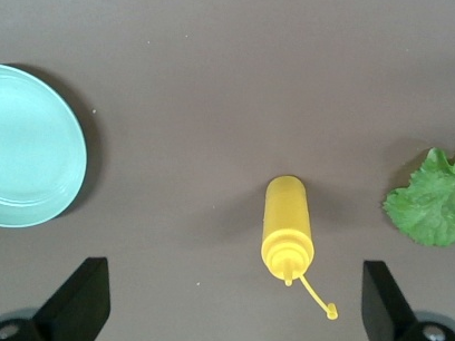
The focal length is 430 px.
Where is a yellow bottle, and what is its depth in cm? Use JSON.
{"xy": [286, 250], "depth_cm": 37.5}
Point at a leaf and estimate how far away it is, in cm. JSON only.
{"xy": [445, 203], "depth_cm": 50.8}
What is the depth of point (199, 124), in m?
0.501
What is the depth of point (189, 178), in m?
0.518
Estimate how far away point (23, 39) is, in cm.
48.1
